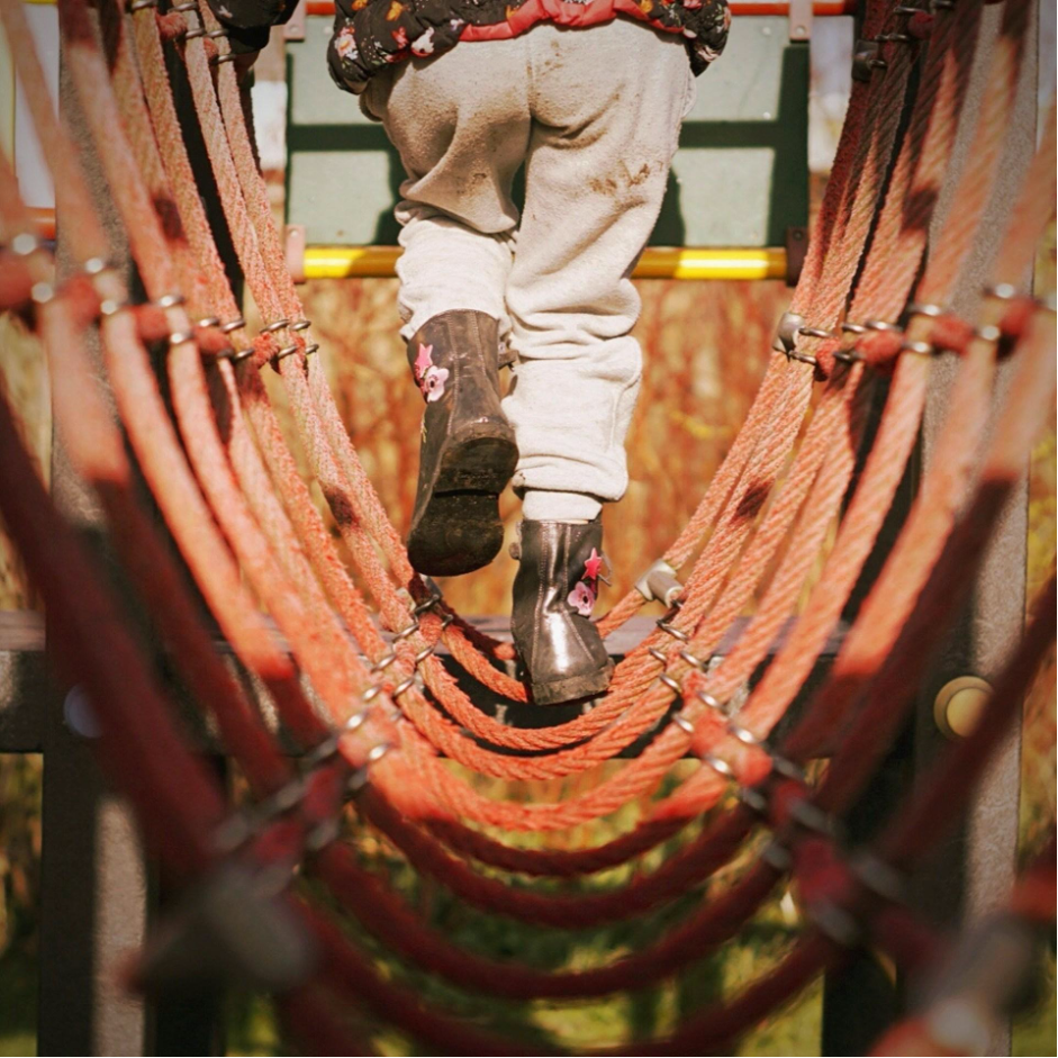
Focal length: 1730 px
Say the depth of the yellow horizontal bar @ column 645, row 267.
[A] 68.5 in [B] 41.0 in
[A] 68.5 in
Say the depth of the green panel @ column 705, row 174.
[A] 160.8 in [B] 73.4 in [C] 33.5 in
[B] 73.4 in
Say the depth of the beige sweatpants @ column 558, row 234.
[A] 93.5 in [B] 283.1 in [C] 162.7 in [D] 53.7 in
[D] 53.7 in
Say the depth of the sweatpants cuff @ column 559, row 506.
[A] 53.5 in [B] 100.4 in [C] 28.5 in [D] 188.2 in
[A] 53.5 in
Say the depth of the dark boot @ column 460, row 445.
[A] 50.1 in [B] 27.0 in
[A] 50.1 in
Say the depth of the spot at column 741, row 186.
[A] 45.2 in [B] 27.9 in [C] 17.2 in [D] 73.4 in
[D] 73.4 in
